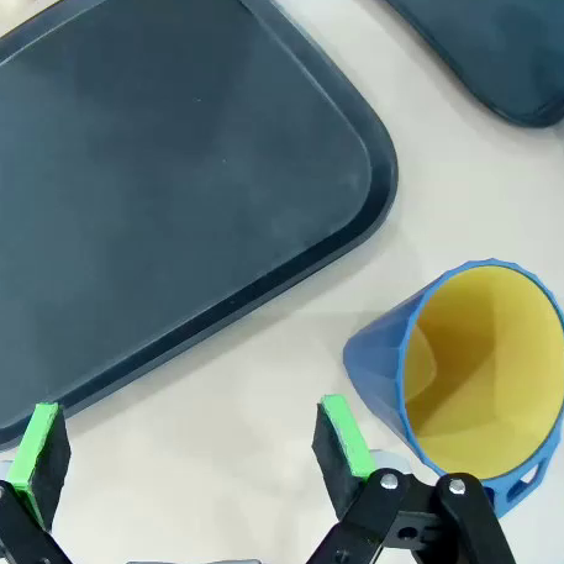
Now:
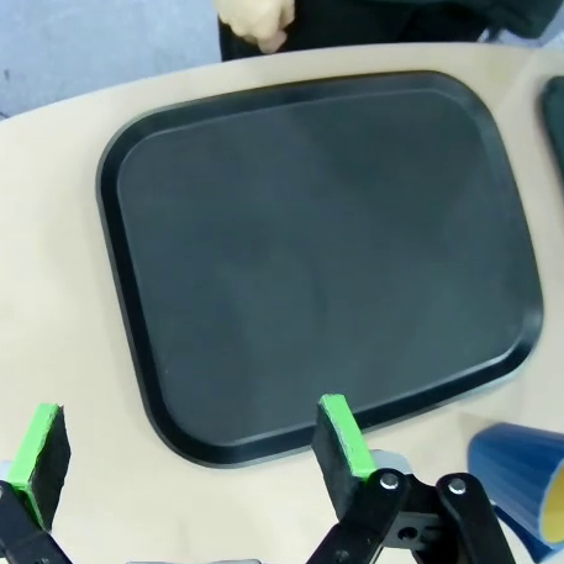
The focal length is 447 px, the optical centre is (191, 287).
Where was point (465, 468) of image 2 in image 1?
[355, 391]
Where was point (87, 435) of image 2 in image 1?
out of view
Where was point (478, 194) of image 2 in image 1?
[237, 44]
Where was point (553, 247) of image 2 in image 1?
[387, 63]
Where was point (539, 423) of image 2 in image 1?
hidden
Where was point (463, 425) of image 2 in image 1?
[321, 330]
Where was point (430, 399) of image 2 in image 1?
[234, 305]
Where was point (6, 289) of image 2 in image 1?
out of view
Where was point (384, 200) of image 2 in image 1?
[108, 100]
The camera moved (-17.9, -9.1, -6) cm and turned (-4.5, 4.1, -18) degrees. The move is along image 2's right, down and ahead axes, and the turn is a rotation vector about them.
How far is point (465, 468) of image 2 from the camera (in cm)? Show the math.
Same point in image 1: (355, 391)
Lens distortion: too large to triangulate
Depth ~ 31.1 cm
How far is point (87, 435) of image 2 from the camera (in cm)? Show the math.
Same point in image 1: out of view, so can't triangulate
Depth ~ 31.5 cm
